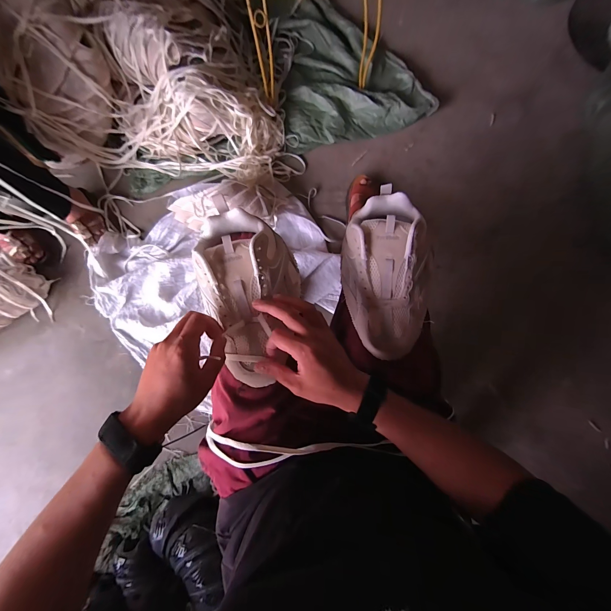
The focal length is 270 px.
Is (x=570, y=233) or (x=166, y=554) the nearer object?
(x=166, y=554)

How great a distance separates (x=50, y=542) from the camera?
24.0cm

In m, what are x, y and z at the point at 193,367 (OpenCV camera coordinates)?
(-0.129, 0.071, 0.315)

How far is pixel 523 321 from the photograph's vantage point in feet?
3.38

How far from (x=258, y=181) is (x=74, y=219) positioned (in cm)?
57.5

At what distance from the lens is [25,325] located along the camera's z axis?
2.955 ft

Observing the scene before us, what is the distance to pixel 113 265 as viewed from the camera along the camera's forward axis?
0.90 meters

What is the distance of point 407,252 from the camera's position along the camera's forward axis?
0.38 metres

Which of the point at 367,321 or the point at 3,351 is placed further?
the point at 3,351

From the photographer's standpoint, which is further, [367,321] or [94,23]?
[94,23]

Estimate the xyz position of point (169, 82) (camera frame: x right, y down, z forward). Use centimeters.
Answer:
(-36.5, -59.9, 73.4)

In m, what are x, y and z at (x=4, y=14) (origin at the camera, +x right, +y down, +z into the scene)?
(-0.665, -0.643, 0.604)

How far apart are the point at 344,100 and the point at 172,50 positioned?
1.705 feet

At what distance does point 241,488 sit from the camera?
38.8 centimetres

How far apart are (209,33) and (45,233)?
782mm

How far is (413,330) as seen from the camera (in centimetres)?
41.5

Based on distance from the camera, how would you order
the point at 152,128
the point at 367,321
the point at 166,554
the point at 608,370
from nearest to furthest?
1. the point at 367,321
2. the point at 166,554
3. the point at 152,128
4. the point at 608,370

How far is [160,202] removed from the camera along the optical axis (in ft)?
3.13

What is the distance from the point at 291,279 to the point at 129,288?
2.321ft

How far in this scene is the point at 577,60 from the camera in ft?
3.11

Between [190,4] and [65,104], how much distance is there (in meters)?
0.48

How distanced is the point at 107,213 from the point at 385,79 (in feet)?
3.45

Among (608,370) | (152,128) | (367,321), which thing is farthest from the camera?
(608,370)
